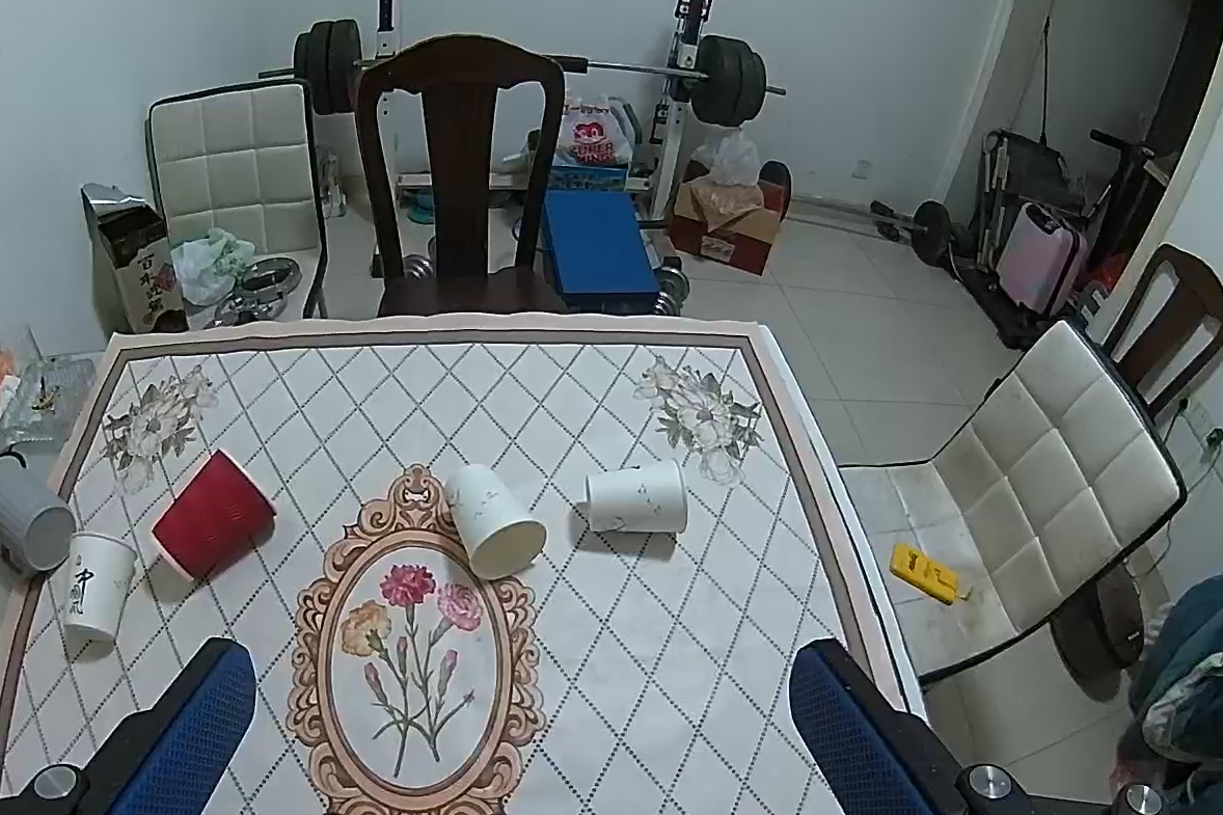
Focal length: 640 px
Q: Would shoving the smaller white cup seen at x=103, y=563 leftward bring it closer to the middle of the picture?
A: no
Q: Which border of the frame, left or right, lies nearest the red cup seen at x=218, y=516?
A: left
Q: Suppose the white paper cup seen at x=501, y=540 leans over sideways onto the red cup seen at x=218, y=516. Which side of the white paper cup seen at x=501, y=540 should be propped, right or left, camera's view?
A: left
